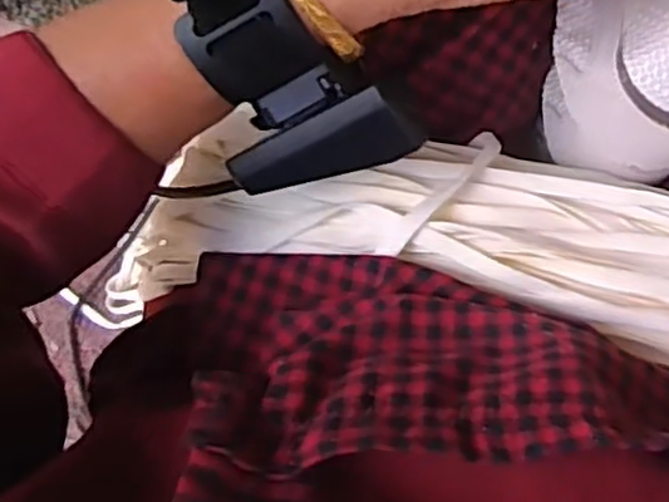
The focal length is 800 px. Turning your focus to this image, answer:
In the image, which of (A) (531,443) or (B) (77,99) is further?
(B) (77,99)

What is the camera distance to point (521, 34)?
1.098 ft

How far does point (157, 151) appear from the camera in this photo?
28.9 centimetres

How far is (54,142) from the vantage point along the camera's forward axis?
0.266 metres

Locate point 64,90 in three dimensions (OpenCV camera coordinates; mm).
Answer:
(-81, -50, 265)

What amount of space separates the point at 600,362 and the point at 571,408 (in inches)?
1.30

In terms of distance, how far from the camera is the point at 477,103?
34.7 centimetres

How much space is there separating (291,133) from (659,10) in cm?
14.7

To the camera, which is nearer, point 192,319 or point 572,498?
point 572,498

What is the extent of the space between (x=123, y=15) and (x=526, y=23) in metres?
0.164

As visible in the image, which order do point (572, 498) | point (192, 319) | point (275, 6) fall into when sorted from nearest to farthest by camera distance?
point (572, 498)
point (275, 6)
point (192, 319)

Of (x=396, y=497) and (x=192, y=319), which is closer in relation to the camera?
(x=396, y=497)

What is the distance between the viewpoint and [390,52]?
1.053 ft

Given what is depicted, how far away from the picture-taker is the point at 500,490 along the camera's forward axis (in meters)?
0.225

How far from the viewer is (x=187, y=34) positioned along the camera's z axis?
25.4 centimetres

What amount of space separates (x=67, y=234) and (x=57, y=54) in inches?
2.39

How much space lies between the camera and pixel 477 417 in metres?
0.238

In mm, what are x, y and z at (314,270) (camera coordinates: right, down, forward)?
(-6, 8, 322)

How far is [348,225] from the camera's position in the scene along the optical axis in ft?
1.070

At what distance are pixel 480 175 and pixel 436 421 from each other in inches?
4.83

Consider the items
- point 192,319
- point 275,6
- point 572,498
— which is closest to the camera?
point 572,498

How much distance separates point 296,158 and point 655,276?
0.147m

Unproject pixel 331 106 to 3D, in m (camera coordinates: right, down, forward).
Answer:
(0.001, -0.051, 0.285)
